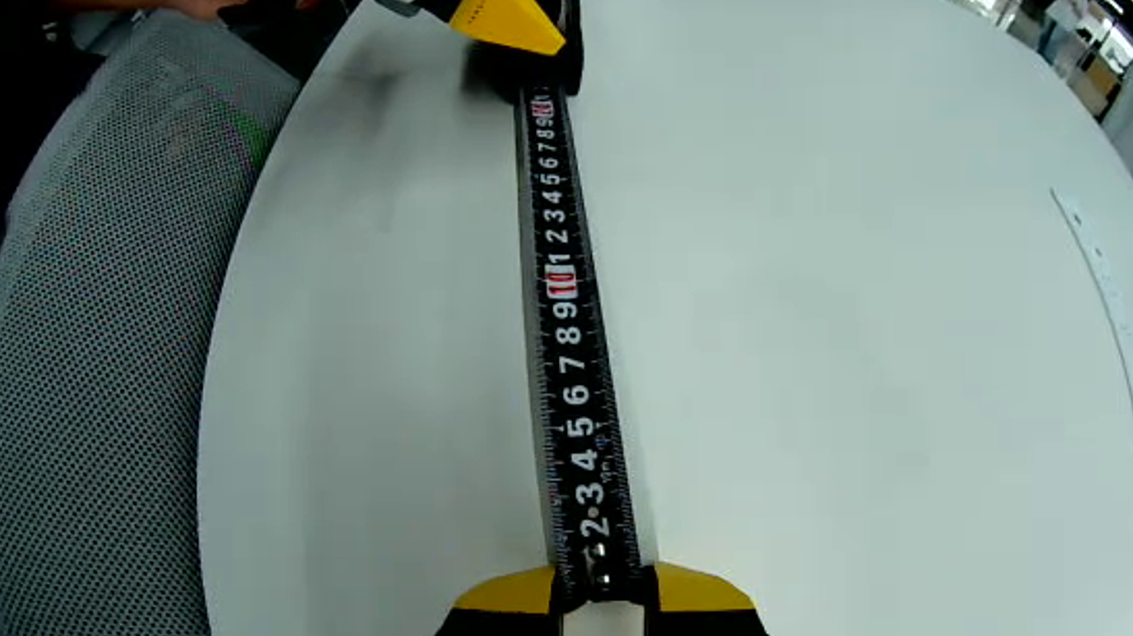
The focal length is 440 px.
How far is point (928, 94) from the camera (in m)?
0.204
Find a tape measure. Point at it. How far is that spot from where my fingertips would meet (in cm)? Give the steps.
Where the fingertips would meet: at (620, 548), depth ≈ 12.5 cm
Tape measure: at (580, 442), depth ≈ 11.8 cm
Forward = object depth - fingertip depth = 11.8 - 12.5 = -0.7 cm
Right of the fingertips ≈ -1.1 cm
Down from the fingertips ≈ -3.6 cm
Distance = √(forward² + right² + down²) = √((-0.7)² + (-1.1)² + (-3.6)²) = 3.8 cm
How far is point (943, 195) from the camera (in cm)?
17.2
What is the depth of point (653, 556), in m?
0.125
